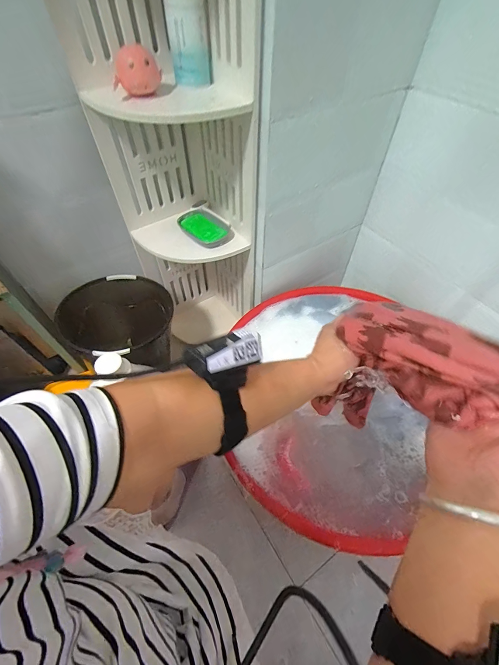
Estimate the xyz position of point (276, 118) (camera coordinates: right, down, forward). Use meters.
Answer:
(0.043, -0.337, 0.466)

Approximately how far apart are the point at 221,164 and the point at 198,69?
0.165 m

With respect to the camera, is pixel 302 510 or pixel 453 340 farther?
pixel 302 510

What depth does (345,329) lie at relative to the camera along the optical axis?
1.140 ft

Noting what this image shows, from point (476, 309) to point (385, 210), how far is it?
31.7 cm

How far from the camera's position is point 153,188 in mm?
660

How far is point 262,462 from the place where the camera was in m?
0.535

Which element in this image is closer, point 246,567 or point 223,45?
point 223,45

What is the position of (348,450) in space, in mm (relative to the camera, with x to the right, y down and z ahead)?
(190, 226, 565)

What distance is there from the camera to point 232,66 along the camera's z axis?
1.439ft

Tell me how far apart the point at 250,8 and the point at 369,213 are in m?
0.520

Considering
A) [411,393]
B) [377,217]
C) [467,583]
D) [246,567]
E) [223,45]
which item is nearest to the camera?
[467,583]

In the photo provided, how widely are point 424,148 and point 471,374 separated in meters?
0.583

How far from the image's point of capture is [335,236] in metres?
0.779

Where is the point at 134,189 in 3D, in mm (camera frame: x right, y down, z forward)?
(-254, -316, 654)

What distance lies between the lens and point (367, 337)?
31.5cm

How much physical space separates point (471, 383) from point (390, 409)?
382 mm

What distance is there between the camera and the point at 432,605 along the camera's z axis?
0.187 m

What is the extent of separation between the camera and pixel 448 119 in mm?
555

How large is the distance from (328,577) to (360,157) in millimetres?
872

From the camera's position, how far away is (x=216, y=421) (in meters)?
0.263

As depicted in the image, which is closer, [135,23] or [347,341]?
[347,341]

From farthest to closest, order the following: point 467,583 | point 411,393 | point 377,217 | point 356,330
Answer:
point 377,217 → point 356,330 → point 411,393 → point 467,583
